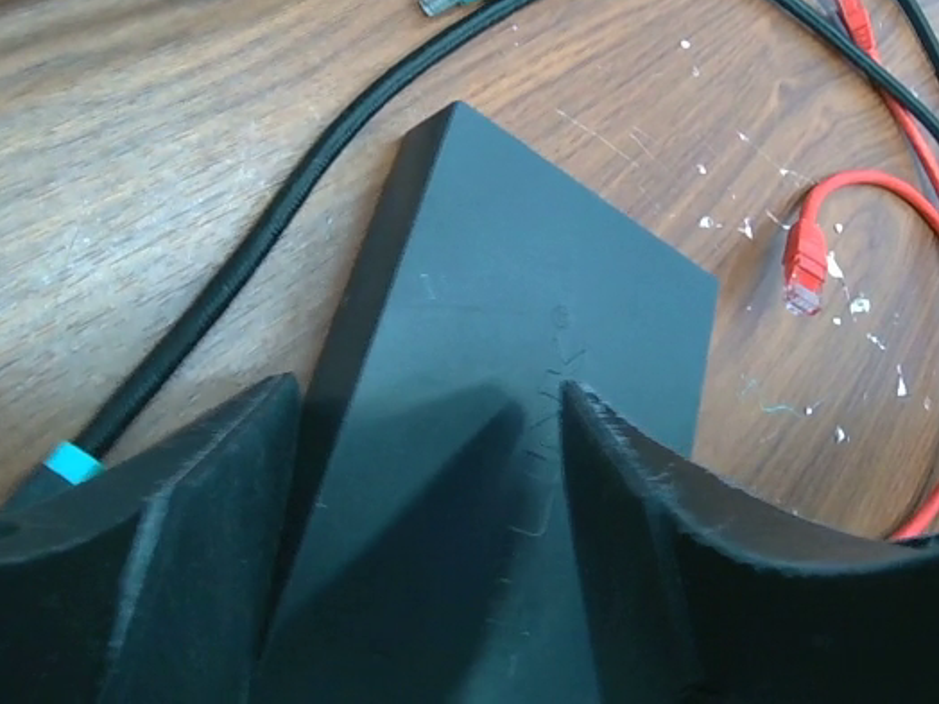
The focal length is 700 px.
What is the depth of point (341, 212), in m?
0.167
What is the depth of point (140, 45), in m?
0.147
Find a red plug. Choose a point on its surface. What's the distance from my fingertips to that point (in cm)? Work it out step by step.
Where the fingertips would meet: at (428, 395), depth ≈ 14.8 cm
Red plug: at (803, 260), depth ≈ 25.4 cm
Forward = object depth - fingertip depth = 25.4 - 14.8 = 10.6 cm
Right of the fingertips ≈ 13.1 cm
Down from the fingertips ≈ -3.1 cm
Straight-line distance = √(forward² + right² + down²) = √(10.6² + 13.1² + (-3.1)²) = 17.1 cm
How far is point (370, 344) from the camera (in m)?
0.138
